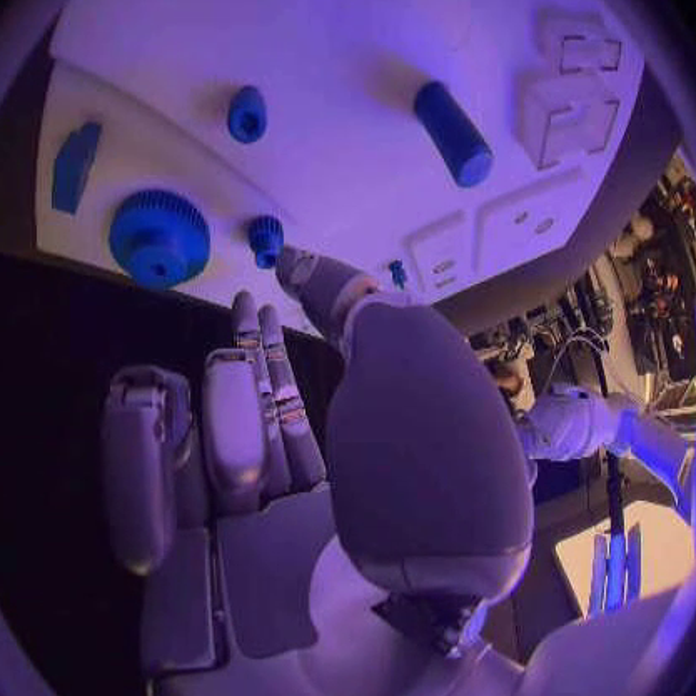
How far into the scene is the spot at (x=483, y=281), counting from the camera in inches? Round it.
approximately 11 inches
What's farther from the viewpoint: the spot at (x=191, y=246) or the spot at (x=369, y=127)?
the spot at (x=191, y=246)
Depth of the spot at (x=312, y=242) from the viewer in inches? Round it.
approximately 6 inches
Would the spot at (x=501, y=267) be more than 19 inches from the camera in this shot?
no
What's the depth of the spot at (x=474, y=242) in this frame in inches? Round it.
approximately 8 inches
Find the distance between the spot at (x=448, y=246) and the camera. Report lengths in inches. Round it.
approximately 7 inches
